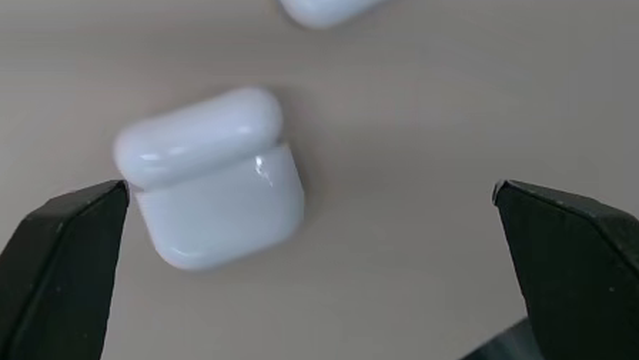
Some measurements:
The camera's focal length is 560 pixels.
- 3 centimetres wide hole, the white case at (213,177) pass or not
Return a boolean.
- False
